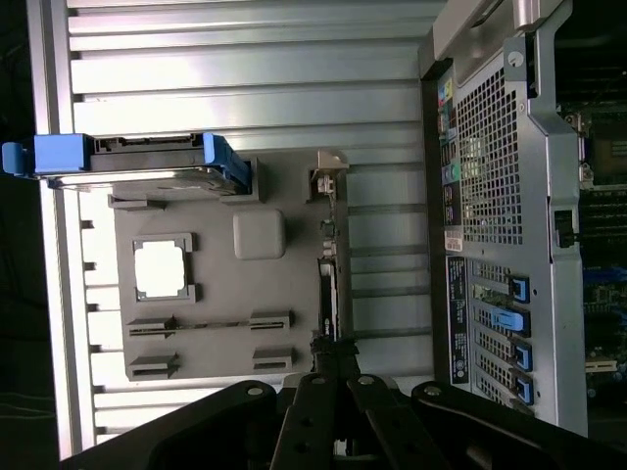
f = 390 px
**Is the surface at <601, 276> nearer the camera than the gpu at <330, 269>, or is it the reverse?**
the gpu at <330, 269>

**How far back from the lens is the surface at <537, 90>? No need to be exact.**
~9 inches

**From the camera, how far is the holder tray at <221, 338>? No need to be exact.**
~14 inches

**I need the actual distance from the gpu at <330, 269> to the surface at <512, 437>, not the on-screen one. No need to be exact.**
~8 inches

